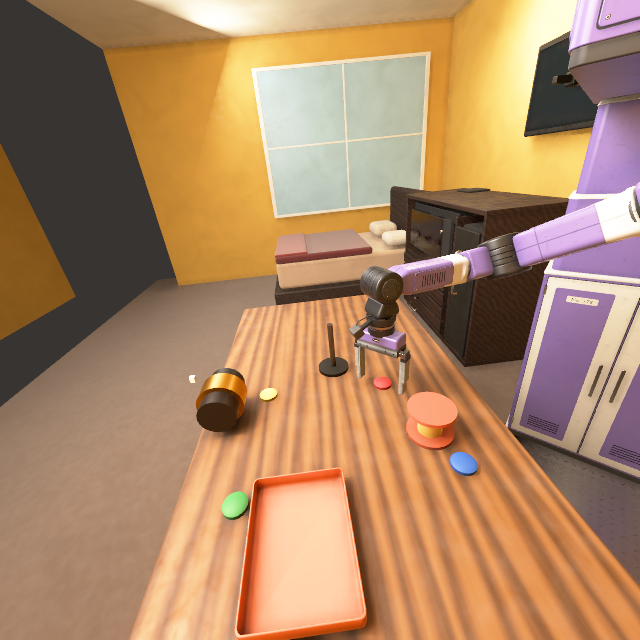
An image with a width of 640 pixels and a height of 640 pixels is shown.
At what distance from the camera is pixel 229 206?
4.03 metres

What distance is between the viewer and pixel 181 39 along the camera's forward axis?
3212mm

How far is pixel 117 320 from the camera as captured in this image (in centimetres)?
348.8

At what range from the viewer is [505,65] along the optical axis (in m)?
2.69

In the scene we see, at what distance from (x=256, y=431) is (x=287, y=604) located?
13.41 inches

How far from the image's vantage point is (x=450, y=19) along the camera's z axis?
3368 mm

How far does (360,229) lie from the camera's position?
430.4 cm

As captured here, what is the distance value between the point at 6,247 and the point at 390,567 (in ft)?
16.32

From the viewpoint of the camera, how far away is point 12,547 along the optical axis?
131.5 centimetres

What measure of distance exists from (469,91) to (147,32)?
334.9 cm

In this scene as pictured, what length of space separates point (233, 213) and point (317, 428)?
394.2cm

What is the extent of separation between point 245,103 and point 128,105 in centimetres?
133.0

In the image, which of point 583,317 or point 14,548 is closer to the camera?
point 583,317

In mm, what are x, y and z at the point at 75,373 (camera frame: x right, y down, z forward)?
(-2058, 450, 2543)

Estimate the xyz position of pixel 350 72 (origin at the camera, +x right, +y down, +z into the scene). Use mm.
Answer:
(349, -2834, 3458)

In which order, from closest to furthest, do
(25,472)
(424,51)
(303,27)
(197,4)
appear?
(25,472) → (197,4) → (303,27) → (424,51)

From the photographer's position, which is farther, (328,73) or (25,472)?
(328,73)

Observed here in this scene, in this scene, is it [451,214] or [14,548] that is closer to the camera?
[14,548]

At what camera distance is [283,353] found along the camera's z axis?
1.01 metres

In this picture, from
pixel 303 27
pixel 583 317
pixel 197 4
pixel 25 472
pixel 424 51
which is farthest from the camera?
pixel 424 51

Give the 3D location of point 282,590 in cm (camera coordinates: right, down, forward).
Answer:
(-5.4, 39.1, 43.7)

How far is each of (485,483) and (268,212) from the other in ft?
13.41

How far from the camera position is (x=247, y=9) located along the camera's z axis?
9.084 feet
